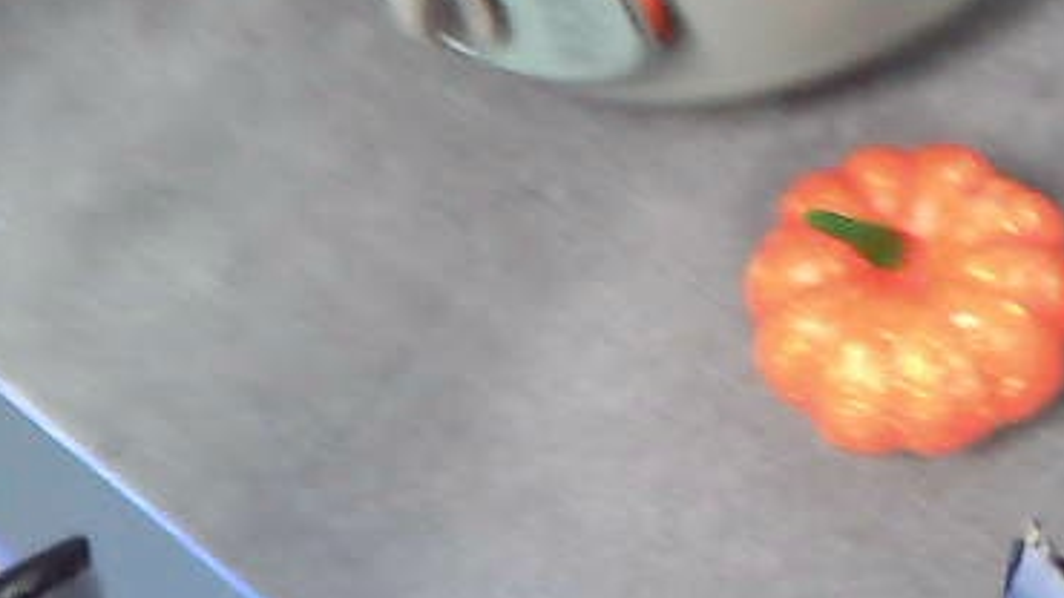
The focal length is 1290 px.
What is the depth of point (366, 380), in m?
0.41
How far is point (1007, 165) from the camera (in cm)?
37.2
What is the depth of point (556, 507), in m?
0.38
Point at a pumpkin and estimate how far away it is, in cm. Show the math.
Location: (915, 297)
Edge pixels: (914, 148), (914, 452)
Apparent span = 452 − 148 = 304 px
Actual span ≈ 7.7 cm
Distance from the camera = focal length × actual span / apparent span = 1290 × 7.7 / 304 = 32.7 cm
